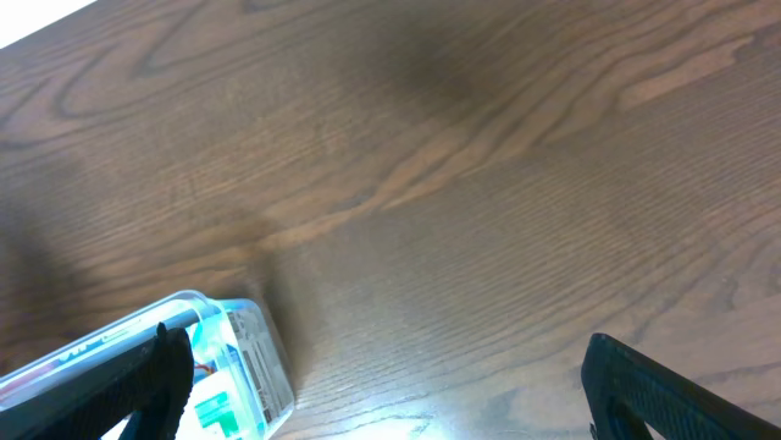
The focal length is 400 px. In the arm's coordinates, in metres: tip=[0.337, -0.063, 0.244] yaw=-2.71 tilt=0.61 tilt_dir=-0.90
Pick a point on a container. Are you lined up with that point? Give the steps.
Container: at (239, 403)
Going straight down, the gripper lands at: (434, 305)
Error right in the image ≈ -0.141 m
Error up in the image ≈ -0.070 m
Image right, in the arm's axes = (cos(yaw), sin(yaw)) = (cos(-2.71), sin(-2.71)) = (-0.908, -0.418)
Image up, in the arm's axes = (-sin(yaw), cos(yaw)) = (0.418, -0.908)
Move = error right × image right + error up × image up = -0.141 × (-0.908, -0.418) + (-0.070) × (0.418, -0.908) = (0.099, 0.122) m
Goal = tip + move = (0.337, -0.063) + (0.099, 0.122) = (0.436, 0.059) m
Distance to move = √(0.099² + 0.122²) = 0.157 m
Lined up (within 0.02 m)? 0.157 ≥ 0.02, so no
